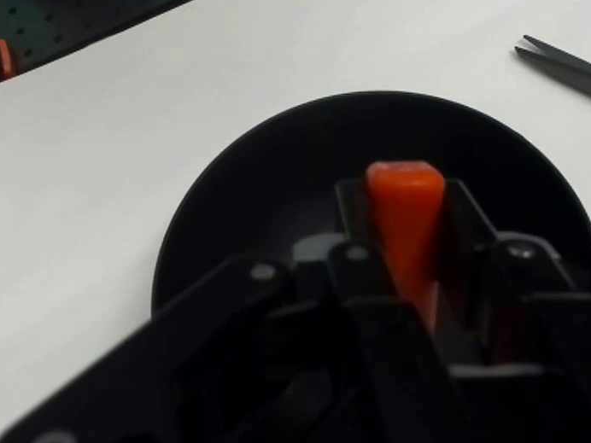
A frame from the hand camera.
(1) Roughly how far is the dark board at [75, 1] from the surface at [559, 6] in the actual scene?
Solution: 35.8 cm.
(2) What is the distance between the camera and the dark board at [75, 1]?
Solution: 49.1 cm.
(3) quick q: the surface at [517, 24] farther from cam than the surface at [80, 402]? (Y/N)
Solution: Y.
